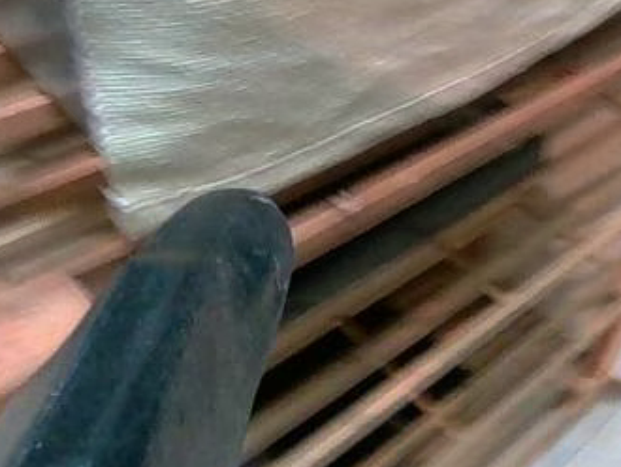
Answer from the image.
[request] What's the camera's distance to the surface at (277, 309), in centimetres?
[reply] About 10 centimetres.
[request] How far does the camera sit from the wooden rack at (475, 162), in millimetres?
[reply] Maybe 337 millimetres.
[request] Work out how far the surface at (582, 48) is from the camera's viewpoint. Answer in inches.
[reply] The camera is 15 inches from the surface at (582, 48).
